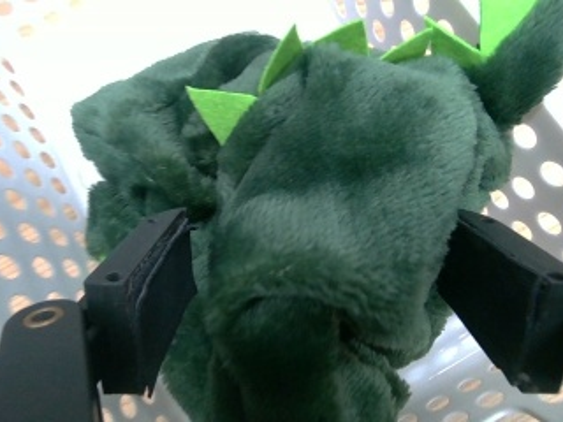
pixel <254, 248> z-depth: 7.1 centimeters
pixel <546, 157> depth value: 11.4 centimeters
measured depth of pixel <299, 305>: 7.4 centimeters
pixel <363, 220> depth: 7.4 centimeters
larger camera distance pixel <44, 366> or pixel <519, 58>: pixel <519, 58>
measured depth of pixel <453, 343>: 16.2 centimeters
